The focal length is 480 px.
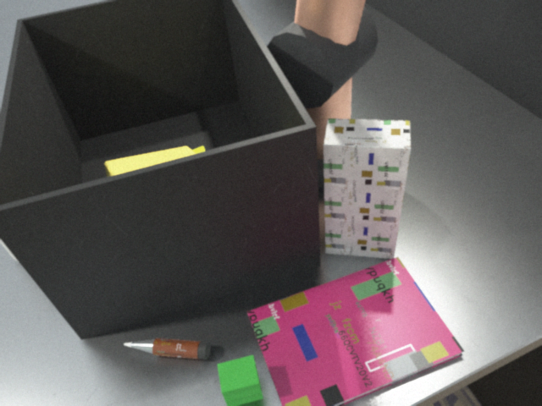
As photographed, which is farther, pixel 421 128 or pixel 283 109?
pixel 421 128

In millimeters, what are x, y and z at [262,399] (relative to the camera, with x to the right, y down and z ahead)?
(-8, 204, 492)

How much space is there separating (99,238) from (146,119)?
42.1 centimetres

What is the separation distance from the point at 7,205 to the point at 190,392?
26.2 cm

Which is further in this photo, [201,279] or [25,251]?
[201,279]

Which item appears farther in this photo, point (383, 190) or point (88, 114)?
point (88, 114)

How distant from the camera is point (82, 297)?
0.509m

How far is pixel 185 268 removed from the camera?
0.527m

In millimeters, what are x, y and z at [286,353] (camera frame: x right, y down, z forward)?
(17, 162, 514)

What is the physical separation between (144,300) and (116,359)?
73 mm

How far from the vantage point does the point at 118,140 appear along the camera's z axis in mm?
816

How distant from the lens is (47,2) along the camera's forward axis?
1270 millimetres

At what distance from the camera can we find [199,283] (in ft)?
1.812

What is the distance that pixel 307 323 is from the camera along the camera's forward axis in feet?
1.759

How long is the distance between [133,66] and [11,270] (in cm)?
35.7

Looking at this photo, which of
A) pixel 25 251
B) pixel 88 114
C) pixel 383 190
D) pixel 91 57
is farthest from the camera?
pixel 88 114

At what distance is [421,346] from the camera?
1.657 feet

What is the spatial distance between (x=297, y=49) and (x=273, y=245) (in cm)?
23.0

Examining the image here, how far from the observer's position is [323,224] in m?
0.647

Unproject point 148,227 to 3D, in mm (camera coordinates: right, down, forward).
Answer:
(-120, 24, 467)

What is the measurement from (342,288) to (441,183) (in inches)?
9.29

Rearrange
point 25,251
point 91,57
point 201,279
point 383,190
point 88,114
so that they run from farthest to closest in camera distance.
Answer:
point 88,114
point 91,57
point 201,279
point 383,190
point 25,251

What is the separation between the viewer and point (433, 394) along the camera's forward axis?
481 mm
